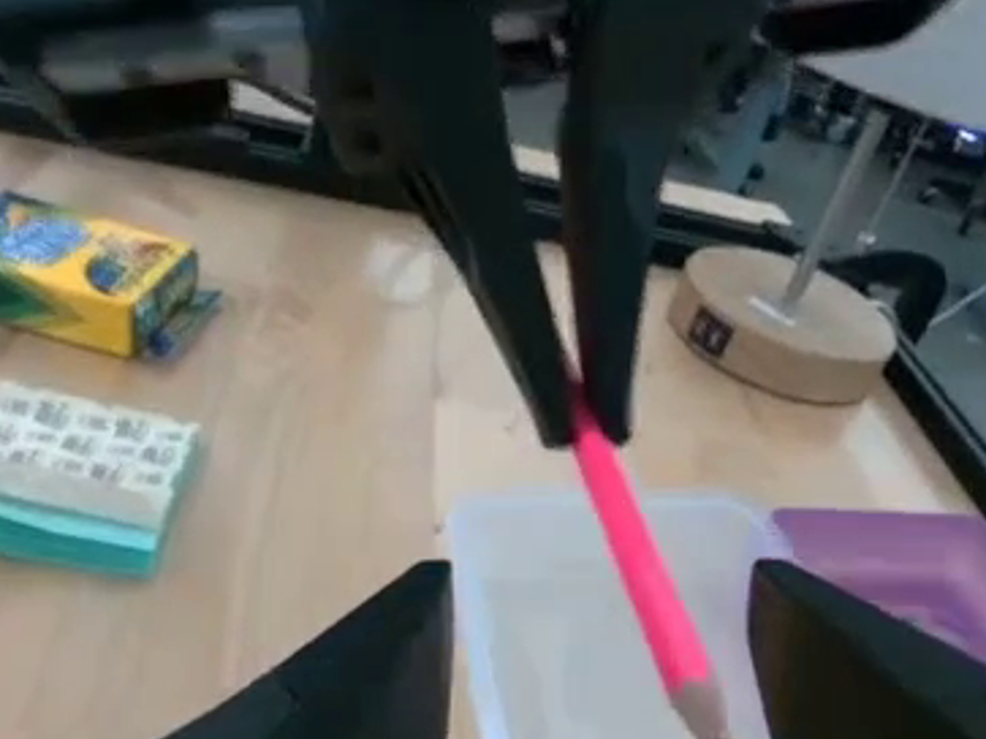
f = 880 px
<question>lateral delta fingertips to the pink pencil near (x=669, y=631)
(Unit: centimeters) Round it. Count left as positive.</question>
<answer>-1</answer>
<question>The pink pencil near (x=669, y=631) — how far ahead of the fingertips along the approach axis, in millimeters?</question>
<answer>7</answer>
